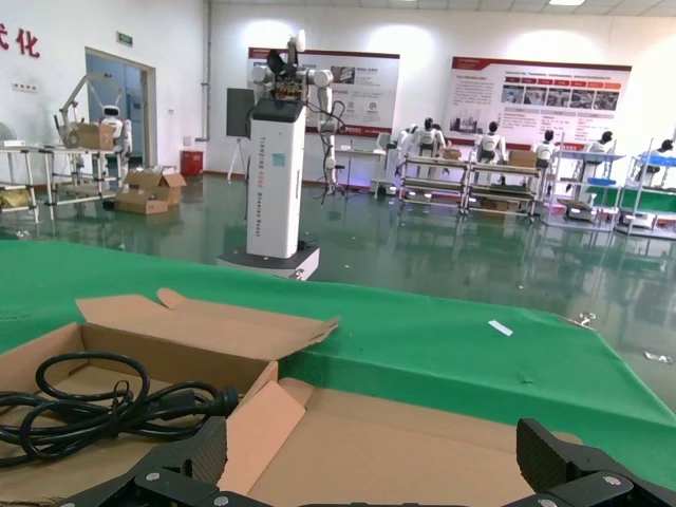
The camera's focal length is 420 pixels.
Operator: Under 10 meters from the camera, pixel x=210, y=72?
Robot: Yes
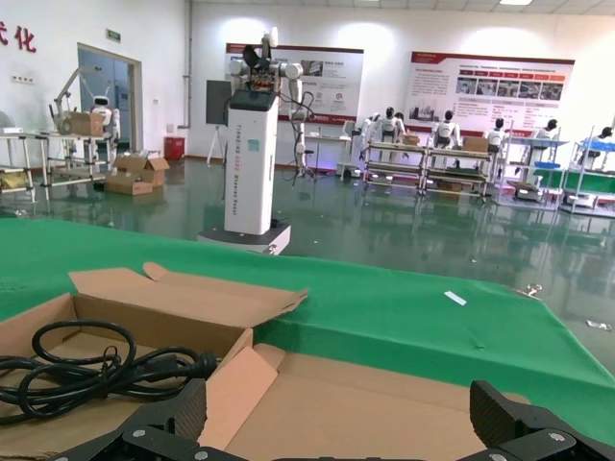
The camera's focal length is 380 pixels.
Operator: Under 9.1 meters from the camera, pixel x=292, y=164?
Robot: Yes
